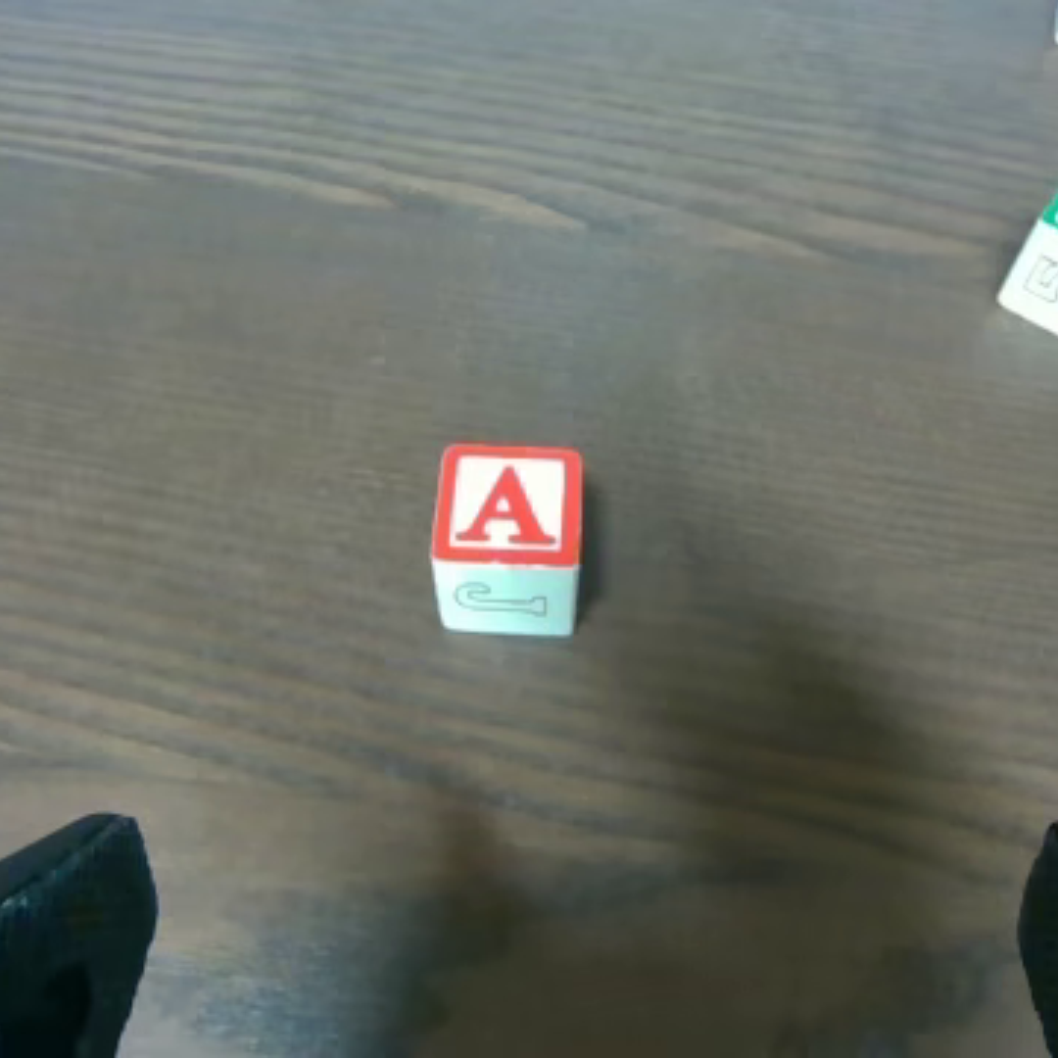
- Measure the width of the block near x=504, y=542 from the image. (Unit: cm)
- 3.0 cm
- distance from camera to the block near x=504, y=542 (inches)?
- 7.6 in
